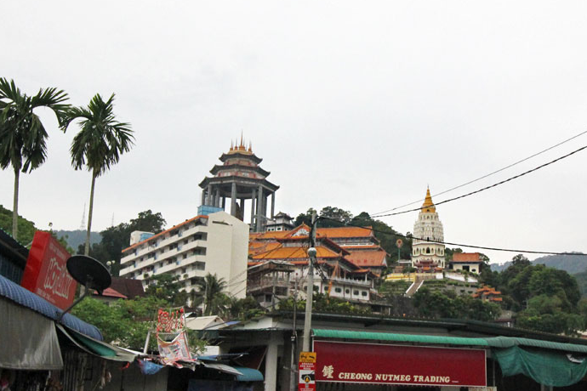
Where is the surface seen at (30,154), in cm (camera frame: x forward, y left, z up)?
(2127, 757, 117)

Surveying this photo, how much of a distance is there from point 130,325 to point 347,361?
11.8 metres

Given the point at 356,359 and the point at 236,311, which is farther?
the point at 236,311

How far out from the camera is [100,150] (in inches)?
1038

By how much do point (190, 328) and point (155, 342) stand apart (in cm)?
1479

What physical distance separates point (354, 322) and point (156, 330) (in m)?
10.4

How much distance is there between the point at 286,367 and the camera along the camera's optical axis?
83.8ft

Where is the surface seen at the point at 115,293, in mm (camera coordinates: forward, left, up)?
(65847, 16087, -8963)

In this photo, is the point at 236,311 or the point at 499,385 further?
the point at 236,311

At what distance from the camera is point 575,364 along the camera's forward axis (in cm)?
2505

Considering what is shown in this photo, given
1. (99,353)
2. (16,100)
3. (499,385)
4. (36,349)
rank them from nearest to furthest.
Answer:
1. (36,349)
2. (99,353)
3. (16,100)
4. (499,385)

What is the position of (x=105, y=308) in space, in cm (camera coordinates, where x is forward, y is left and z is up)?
(3025, 781, -472)

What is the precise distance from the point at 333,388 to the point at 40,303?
612 inches

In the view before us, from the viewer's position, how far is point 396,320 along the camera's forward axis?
26645 millimetres

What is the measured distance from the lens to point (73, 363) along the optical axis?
13290 millimetres

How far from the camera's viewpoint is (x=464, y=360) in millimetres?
23627

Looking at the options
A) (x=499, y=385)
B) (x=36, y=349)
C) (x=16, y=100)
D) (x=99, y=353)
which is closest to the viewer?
(x=36, y=349)

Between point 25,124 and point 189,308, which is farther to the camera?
point 189,308

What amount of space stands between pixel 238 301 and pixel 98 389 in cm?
6606

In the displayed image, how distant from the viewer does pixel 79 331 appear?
1119 cm

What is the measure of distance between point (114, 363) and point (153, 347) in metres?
2.77

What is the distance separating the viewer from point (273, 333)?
996 inches

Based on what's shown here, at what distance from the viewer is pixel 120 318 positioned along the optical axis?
104 ft
